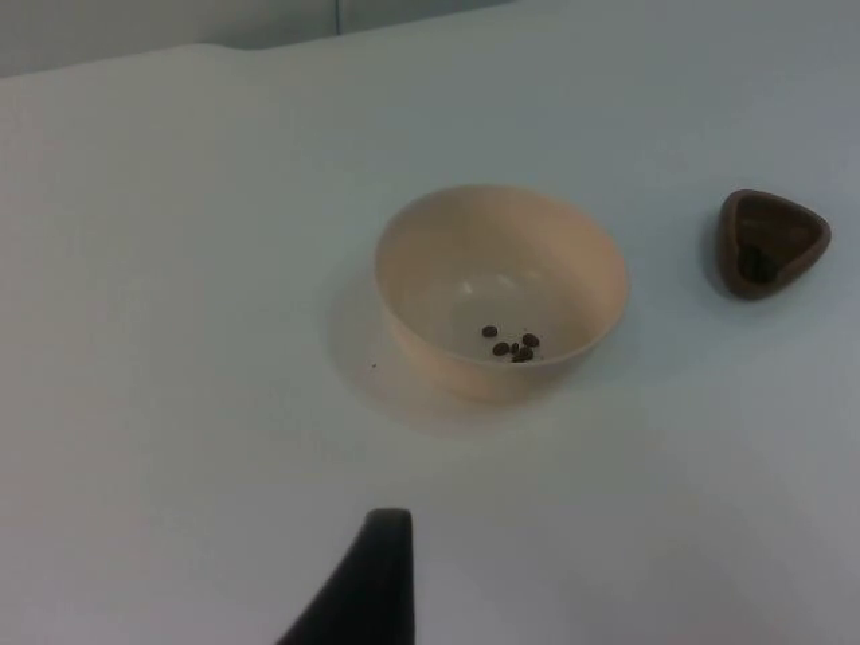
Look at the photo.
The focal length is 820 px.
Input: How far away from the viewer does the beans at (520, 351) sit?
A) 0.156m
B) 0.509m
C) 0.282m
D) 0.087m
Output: B
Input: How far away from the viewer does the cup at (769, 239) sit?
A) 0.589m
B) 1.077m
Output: A
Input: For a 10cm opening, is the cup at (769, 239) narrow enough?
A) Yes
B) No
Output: A
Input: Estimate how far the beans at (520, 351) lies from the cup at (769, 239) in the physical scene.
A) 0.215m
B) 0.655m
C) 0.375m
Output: A
